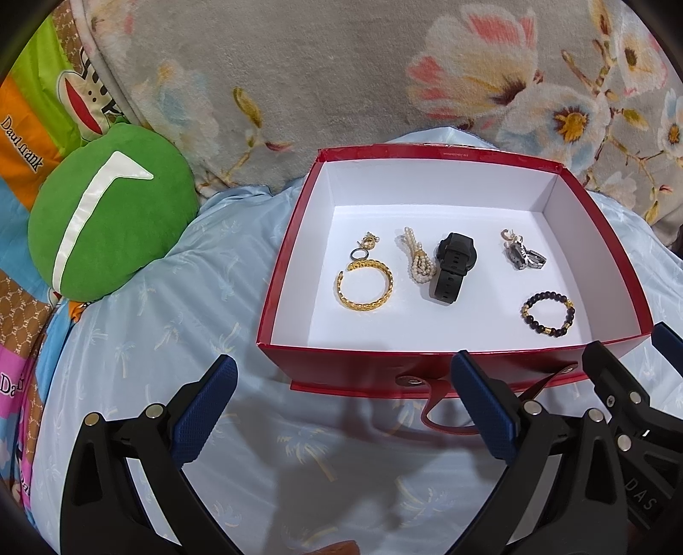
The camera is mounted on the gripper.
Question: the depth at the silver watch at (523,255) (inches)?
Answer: 9.8 inches.

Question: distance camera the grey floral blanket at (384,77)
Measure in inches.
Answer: 10.0 inches.

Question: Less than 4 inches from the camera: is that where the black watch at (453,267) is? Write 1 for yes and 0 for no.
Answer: 0

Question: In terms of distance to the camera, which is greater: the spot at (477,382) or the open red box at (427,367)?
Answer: The open red box at (427,367).

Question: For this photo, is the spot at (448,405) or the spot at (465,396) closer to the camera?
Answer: The spot at (465,396).

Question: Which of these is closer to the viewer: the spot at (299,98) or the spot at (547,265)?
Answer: The spot at (547,265).

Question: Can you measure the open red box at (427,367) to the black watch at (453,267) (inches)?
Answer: 4.7 inches.

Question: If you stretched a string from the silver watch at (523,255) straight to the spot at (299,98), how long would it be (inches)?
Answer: 13.4 inches.

